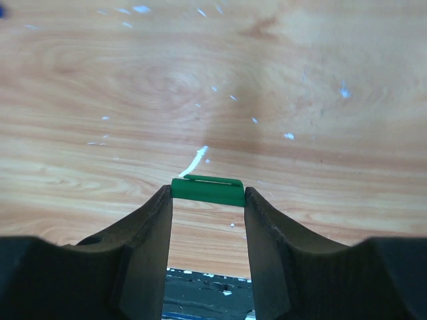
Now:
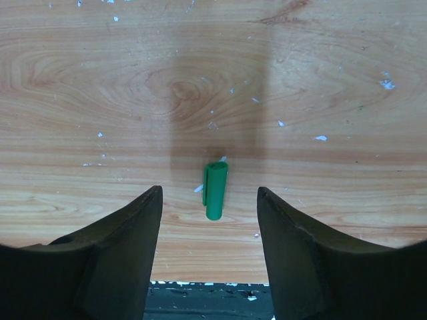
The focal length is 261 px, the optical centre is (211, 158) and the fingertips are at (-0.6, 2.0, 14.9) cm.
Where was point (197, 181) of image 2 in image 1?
[182, 167]
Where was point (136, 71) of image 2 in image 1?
[139, 67]
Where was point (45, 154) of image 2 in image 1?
[59, 131]
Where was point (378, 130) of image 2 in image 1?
[339, 133]
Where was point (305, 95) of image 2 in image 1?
[275, 97]
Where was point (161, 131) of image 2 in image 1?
[154, 119]
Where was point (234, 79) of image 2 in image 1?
[216, 79]
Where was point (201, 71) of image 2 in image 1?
[190, 70]
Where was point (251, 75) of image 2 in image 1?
[230, 76]
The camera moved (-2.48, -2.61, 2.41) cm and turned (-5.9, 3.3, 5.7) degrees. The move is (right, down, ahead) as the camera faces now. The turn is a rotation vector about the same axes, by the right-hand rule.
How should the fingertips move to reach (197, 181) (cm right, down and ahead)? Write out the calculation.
Same point in image 1: (182, 167)
Lens distortion: small
Corrected for the turn = (182, 167) rotated by (5.9, -3.3, -5.7) degrees = (166, 144)
Parallax in y = 144 - 181 = -37 px
Pixels from centre = 144 - 158 = -14 px
Depth = (focal length * move down - pixels from centre * move ahead) / parallax = (261 * (-2.61) - (-14) * 2.41) / (-37) = (-681.21 - (-33.74)) / (-37) = -647.47 / (-37) = 17.5 cm
Right of the camera = (x - centre x) * depth / focal length = (197 - 211) * 17.5 / 261 = -0.9 cm
Down from the camera = (y - centre y) * depth / focal length = (181 - 158) * 17.5 / 261 = 1.5 cm
Offset = (right, down, depth) - fingertips = (-0.9, 1.5, 17.5) - (-0.6, 2.0, 14.9) = (-0.3, -0.5, 2.6) cm
Would closing now pinch that exact spot? no
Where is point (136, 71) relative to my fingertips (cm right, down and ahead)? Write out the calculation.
Same point in image 1: (139, 67)
Lens distortion: small
Corrected for the turn = (139, 67) rotated by (5.9, -3.3, -5.7) degrees = (108, 43)
Parallax in x = 108 - 136 = -28 px
Pixels from centre = 108 - 211 = -103 px
Depth = (focal length * move right - pixels from centre * move ahead) / parallax = (261 * (-2.48) - (-103) * 2.41) / (-28) = (-647.28 - (-248.23)) / (-28) = -399.05 / (-28) = 14.3 cm
Right of the camera = (x - centre x) * depth / focal length = (136 - 211) * 14.3 / 261 = -4.1 cm
Down from the camera = (y - centre y) * depth / focal length = (71 - 158) * 14.3 / 261 = -4.8 cm
Offset = (right, down, depth) - fingertips = (-4.1, -4.8, 14.3) - (-0.6, 2.0, 14.9) = (-3.5, -6.8, -0.6) cm
Would closing now pinch that exact spot? no
